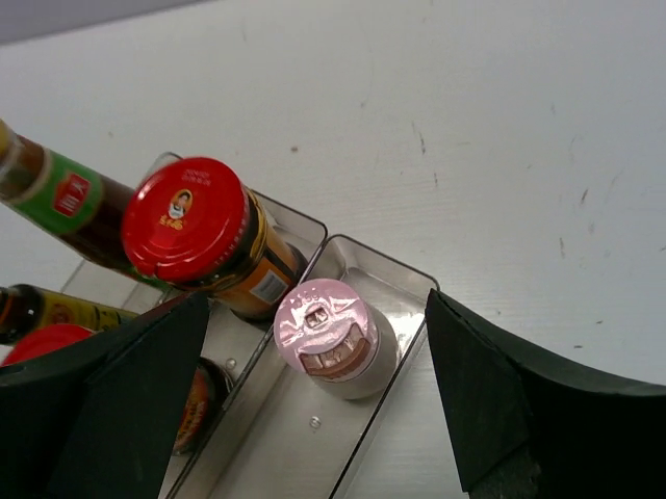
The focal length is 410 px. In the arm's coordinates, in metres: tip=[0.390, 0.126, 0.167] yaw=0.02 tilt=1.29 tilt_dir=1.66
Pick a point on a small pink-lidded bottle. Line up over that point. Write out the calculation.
Small pink-lidded bottle: at (334, 338)
Going straight down, the gripper lands at: (340, 327)
Offset right in the picture ≈ -0.003 m
Offset up in the picture ≈ -0.005 m
Picture right, in the arm's axes = (cos(yaw), sin(yaw)) = (cos(0.02), sin(0.02)) = (1.000, 0.020)
Picture up, in the arm's axes = (-sin(yaw), cos(yaw)) = (-0.020, 1.000)
Move = offset right × picture right + offset up × picture up = -0.003 × (1.000, 0.020) + (-0.005) × (-0.020, 1.000) = (-0.003, -0.005) m
Goal = tip + move = (0.390, 0.126) + (-0.003, -0.005) = (0.387, 0.121) m
Length of the move = √((-0.003)² + (-0.005)²) = 0.006 m
Lined up to begin with (within 0.02 m)? 0.006 < 0.02, so yes
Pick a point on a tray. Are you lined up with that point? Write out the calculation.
Tray: at (308, 437)
Going straight down, the gripper lands at: (340, 327)
Offset right in the picture ≈ -0.046 m
Offset up in the picture ≈ -0.050 m
Picture right, in the arm's axes = (cos(yaw), sin(yaw)) = (cos(0.02), sin(0.02)) = (1.000, 0.020)
Picture up, in the arm's axes = (-sin(yaw), cos(yaw)) = (-0.020, 1.000)
Move = offset right × picture right + offset up × picture up = -0.046 × (1.000, 0.020) + (-0.050) × (-0.020, 1.000) = (-0.045, -0.051) m
Goal = tip + move = (0.390, 0.126) + (-0.045, -0.051) = (0.345, 0.075) m
Length of the move = √((-0.045)² + (-0.051)²) = 0.068 m
Lined up (within 0.02 m)? 0.068 ≥ 0.02, so no
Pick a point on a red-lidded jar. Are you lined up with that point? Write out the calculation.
Red-lidded jar: at (198, 231)
Going straight down, the gripper lands at: (340, 327)
Offset right in the picture ≈ -0.060 m
Offset up in the picture ≈ 0.040 m
Picture right, in the arm's axes = (cos(yaw), sin(yaw)) = (cos(0.02), sin(0.02)) = (1.000, 0.020)
Picture up, in the arm's axes = (-sin(yaw), cos(yaw)) = (-0.020, 1.000)
Move = offset right × picture right + offset up × picture up = -0.060 × (1.000, 0.020) + 0.040 × (-0.020, 1.000) = (-0.061, 0.039) m
Goal = tip + move = (0.390, 0.126) + (-0.061, 0.039) = (0.329, 0.165) m
Length of the move = √((-0.061)² + 0.039²) = 0.072 m
Lined up (within 0.02 m)? 0.072 ≥ 0.02, so no
